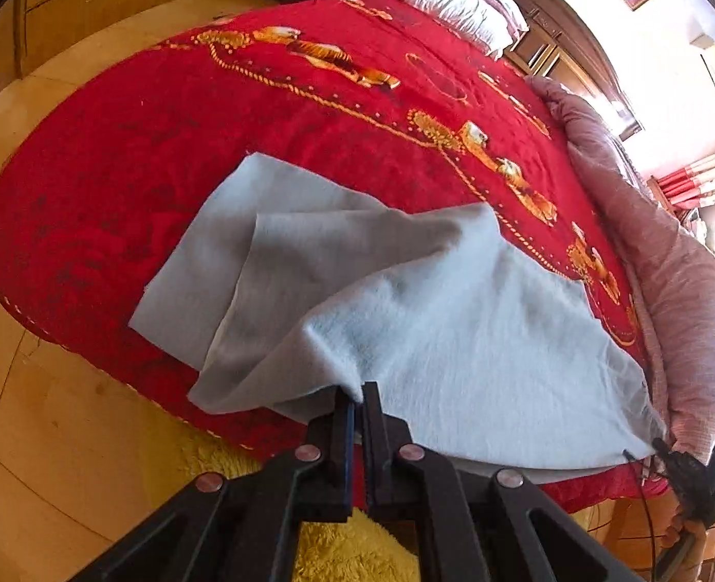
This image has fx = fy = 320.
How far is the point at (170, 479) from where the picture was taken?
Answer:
Around 108 millimeters.
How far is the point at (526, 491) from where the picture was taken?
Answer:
Around 56 millimeters.
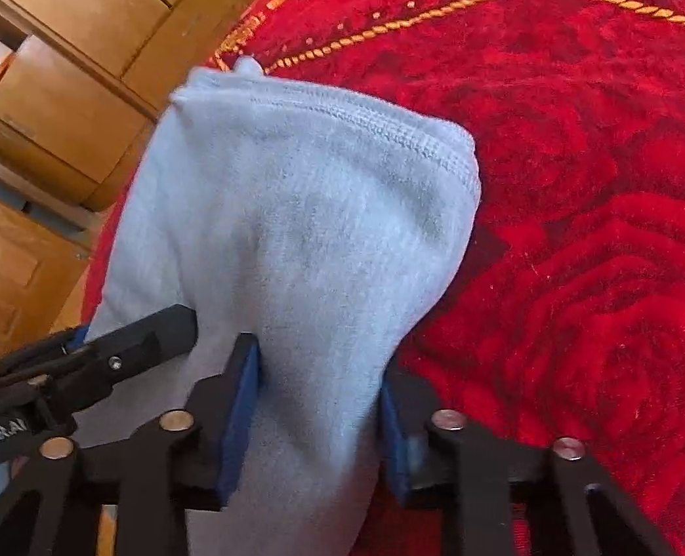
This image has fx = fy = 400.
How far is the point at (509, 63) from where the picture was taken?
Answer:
Around 138 millimeters.
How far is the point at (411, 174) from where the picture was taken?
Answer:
Around 111 millimeters.
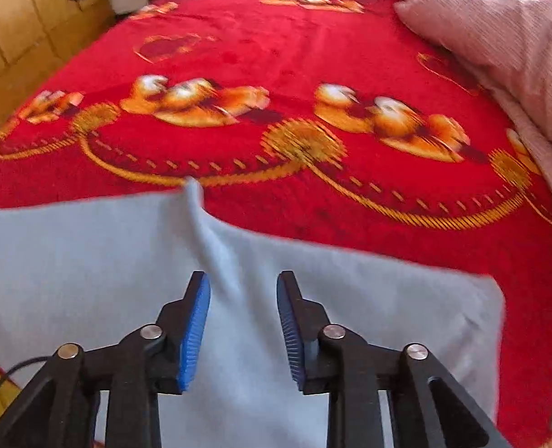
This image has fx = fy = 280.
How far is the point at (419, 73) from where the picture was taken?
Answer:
Around 397 millimeters.
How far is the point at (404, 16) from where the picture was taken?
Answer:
Around 511 millimeters.
